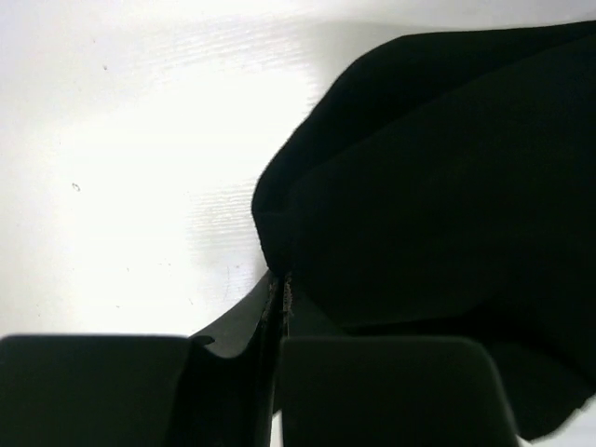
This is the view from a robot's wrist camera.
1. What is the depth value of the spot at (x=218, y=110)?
0.27 metres
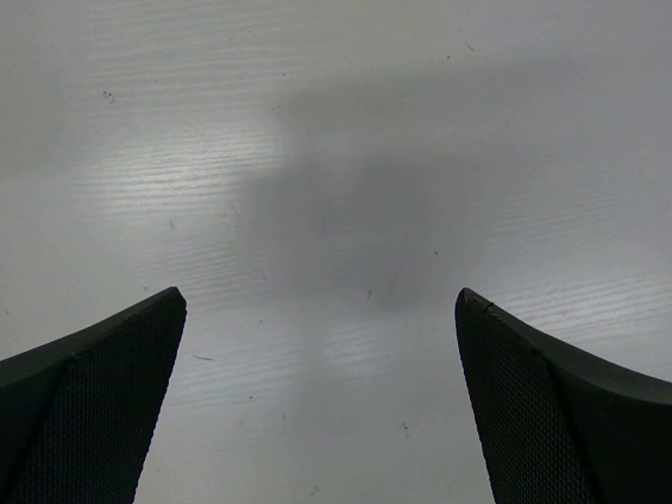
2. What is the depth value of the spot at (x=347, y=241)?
0.30 metres
